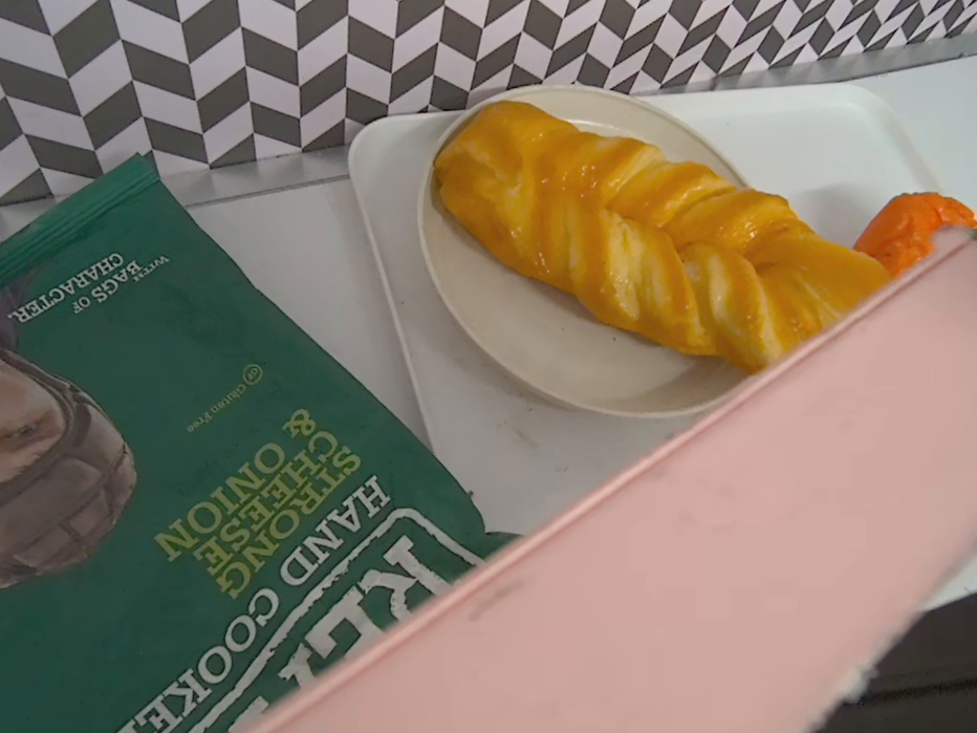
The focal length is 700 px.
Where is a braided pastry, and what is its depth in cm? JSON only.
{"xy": [619, 238], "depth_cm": 34.6}
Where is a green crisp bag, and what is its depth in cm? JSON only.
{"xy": [73, 511], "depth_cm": 27.2}
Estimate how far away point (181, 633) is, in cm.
25.9
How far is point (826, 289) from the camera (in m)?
0.332
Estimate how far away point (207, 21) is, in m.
0.306
